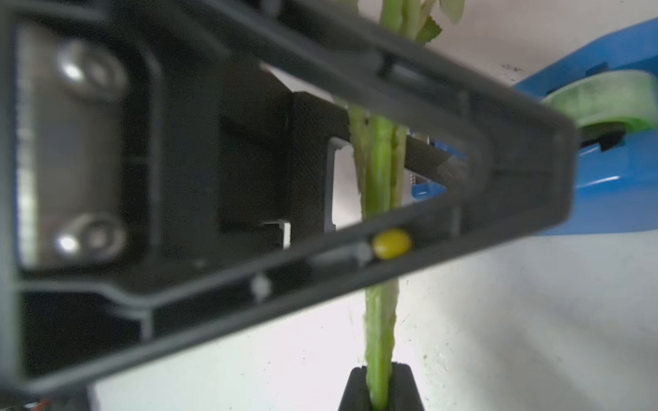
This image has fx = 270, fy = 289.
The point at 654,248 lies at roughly 0.10 m from the camera.
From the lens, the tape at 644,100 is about 0.08 m away.
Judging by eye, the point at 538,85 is 0.11 m from the camera.
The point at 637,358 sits 0.09 m from the camera.
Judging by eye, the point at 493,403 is 0.11 m from the camera.
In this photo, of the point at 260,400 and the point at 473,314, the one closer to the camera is the point at 473,314.
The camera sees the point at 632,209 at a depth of 0.09 m.
